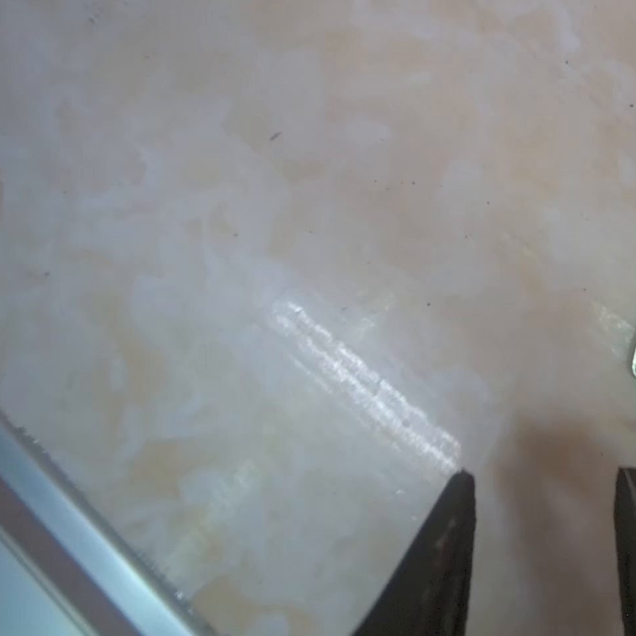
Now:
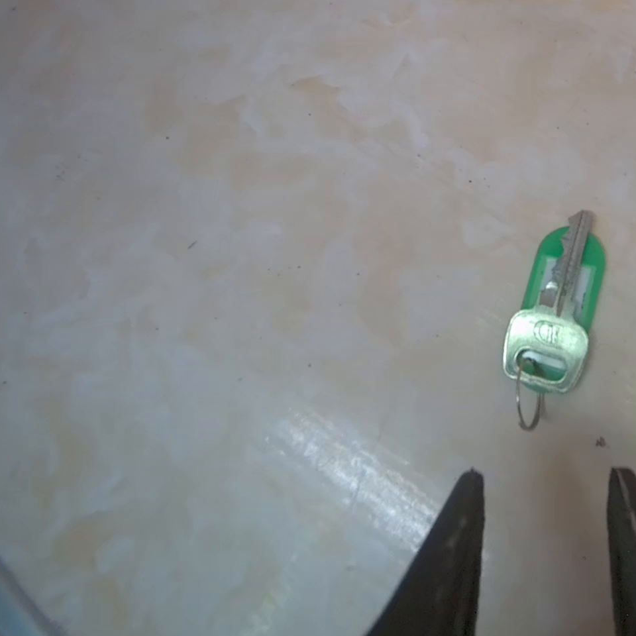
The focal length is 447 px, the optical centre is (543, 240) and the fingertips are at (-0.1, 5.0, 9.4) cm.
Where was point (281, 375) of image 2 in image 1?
[394, 310]
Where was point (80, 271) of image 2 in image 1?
[131, 149]
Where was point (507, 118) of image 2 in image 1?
out of view
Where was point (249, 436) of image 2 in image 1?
[357, 375]
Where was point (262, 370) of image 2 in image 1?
[371, 300]
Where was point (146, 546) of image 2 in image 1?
[239, 482]
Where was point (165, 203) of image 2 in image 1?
[237, 76]
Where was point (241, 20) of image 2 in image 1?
out of view
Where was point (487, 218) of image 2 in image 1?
out of view
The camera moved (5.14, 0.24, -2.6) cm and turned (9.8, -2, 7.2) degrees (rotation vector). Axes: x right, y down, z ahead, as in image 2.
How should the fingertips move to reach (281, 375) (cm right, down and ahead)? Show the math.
Same point in image 1: (394, 310)
Lens distortion: small
Without the rotation = (394, 310) rotated by (-9.8, 2, -7.2) degrees = (420, 408)
Disparity in x = 420 − 281 = 139 px
Pixels from centre = 420 − 543 = -123 px
Depth = (focal length × move right − pixels from centre × move ahead) / disparity = (447 × 5.14 − (-123) × (-2.6)) / 139 = (2297.58 − 319.8) / 139 = 1977.78 / 139 = 14.2 cm
Right of the camera ≈ -8.4 cm
Down from the camera ≈ 4.0 cm
From the fingertips = (right, down, depth) − fingertips = (-8.4, 4.0, 14.2) − (-0.1, 5.0, 9.4) = (-8.3, -1.0, 4.8) cm
Would the fingertips close on that exact spot? no
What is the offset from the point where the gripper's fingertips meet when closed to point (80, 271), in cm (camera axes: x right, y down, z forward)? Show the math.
Same point in image 1: (131, 149)
Lens distortion: small
Without the rotation = (131, 149) rotated by (-9.8, 2, -7.2) degrees = (160, 277)
Disparity in x = 160 − 80 = 80 px
Pixels from centre = 160 − 543 = -383 px
Depth = (focal length × move right − pixels from centre × move ahead) / disparity = (447 × 5.14 − (-383) × (-2.6)) / 80 = (2297.58 − 995.8) / 80 = 1301.78 / 80 = 16.3 cm
Right of the camera = (x − centre x) × depth / focal length = (80 − 543) × 16.3 / 447 = -16.9 cm
Down from the camera = (y − centre y) × depth / focal length = (271 − 240) × 16.3 / 447 = 1.1 cm
From the fingertips = (right, down, depth) − fingertips = (-16.9, 1.1, 16.3) − (-0.1, 5.0, 9.4) = (-16.8, -3.9, 6.9) cm
Would the fingertips close on that exact spot? no
